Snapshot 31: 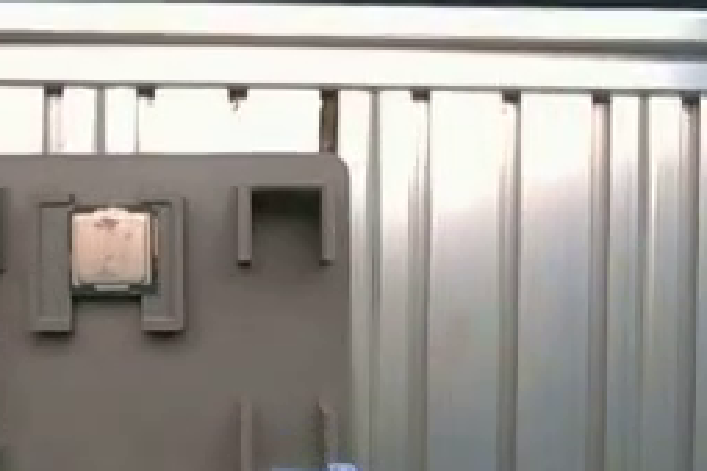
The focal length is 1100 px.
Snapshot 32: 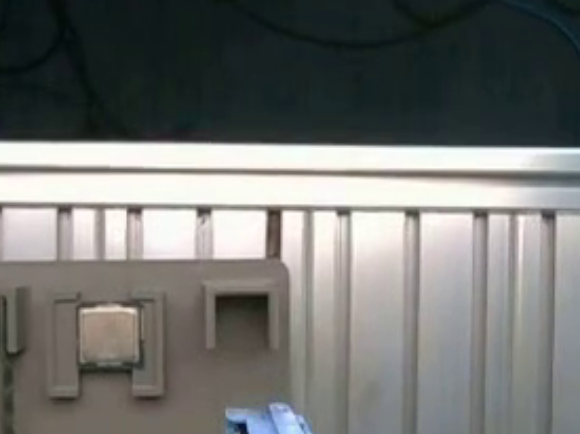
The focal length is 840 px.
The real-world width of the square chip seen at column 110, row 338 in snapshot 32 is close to 3.3 cm.
